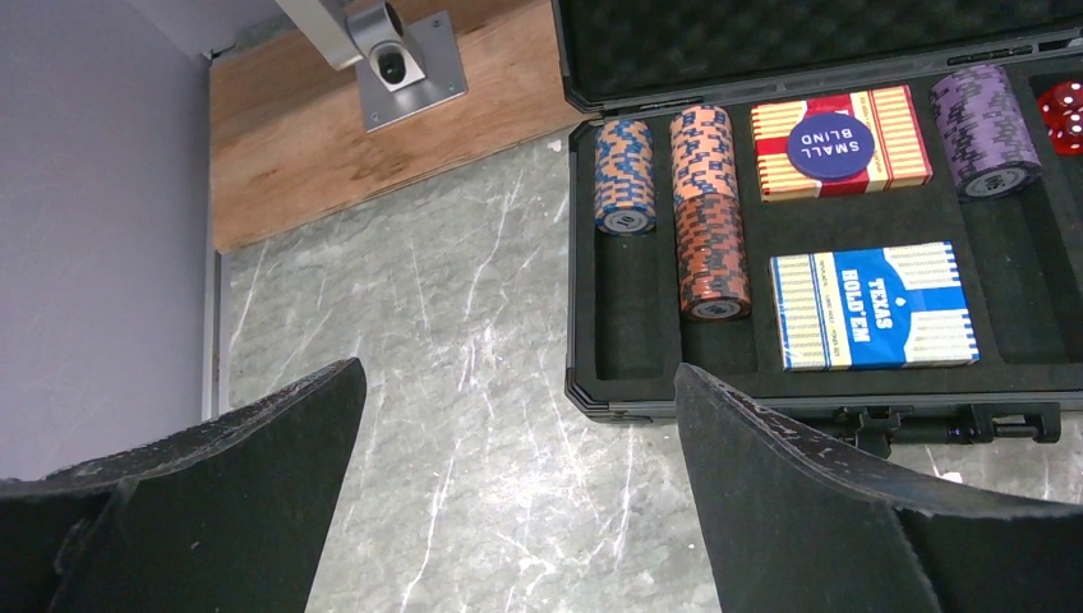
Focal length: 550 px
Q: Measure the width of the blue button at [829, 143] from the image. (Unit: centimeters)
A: 4.7
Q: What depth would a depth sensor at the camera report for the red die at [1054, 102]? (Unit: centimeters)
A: 32.0
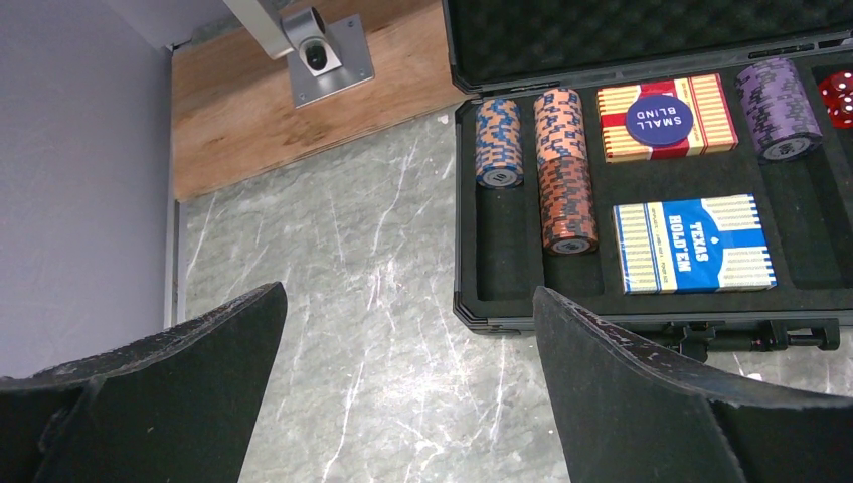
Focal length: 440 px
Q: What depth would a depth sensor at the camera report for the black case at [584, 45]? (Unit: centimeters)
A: 37.7
